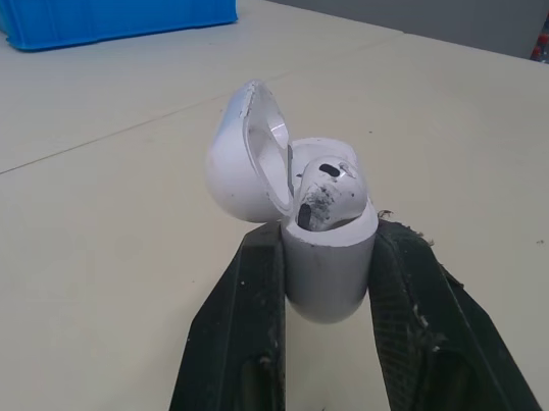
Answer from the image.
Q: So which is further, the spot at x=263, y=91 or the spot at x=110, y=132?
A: the spot at x=110, y=132
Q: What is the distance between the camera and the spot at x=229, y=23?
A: 575 millimetres
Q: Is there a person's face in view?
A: No
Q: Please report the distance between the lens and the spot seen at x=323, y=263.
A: 77 millimetres
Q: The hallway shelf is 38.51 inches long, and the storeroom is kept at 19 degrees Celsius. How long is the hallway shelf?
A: 38.51 inches
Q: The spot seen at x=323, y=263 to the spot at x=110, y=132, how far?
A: 254 millimetres
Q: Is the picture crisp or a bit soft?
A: A bit soft
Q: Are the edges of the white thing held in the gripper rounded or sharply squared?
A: Rounded
